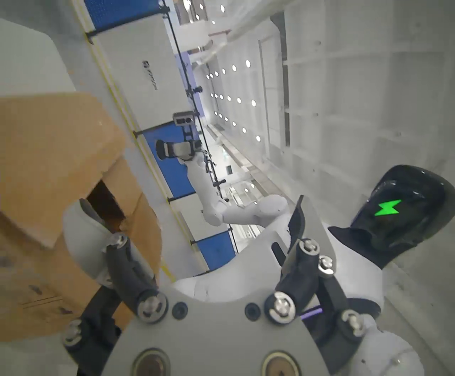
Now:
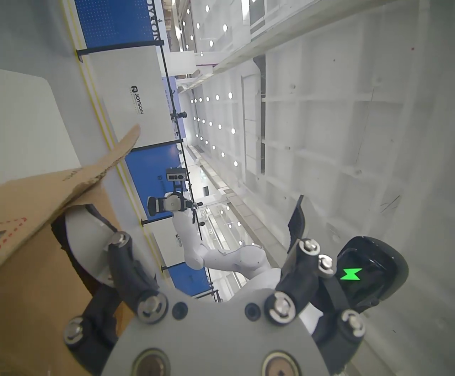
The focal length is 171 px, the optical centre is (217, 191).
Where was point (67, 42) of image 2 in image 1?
[75, 25]
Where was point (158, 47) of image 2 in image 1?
[166, 19]
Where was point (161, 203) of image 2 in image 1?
[171, 148]
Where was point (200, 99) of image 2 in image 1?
[216, 73]
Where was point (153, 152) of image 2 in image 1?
[171, 130]
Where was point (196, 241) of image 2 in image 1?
[214, 197]
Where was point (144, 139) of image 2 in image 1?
[161, 116]
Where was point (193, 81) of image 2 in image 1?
[207, 54]
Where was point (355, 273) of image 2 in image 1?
[393, 206]
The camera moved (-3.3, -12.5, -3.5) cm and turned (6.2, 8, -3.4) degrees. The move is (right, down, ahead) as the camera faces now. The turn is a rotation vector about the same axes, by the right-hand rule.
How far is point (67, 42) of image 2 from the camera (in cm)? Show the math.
Same point in image 1: (75, 25)
Lens distortion: too large to triangulate
Depth by eye ≈ 180.9 cm
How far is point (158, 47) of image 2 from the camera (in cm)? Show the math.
Same point in image 1: (166, 19)
Lens distortion: too large to triangulate
Depth by eye ≈ 230.2 cm
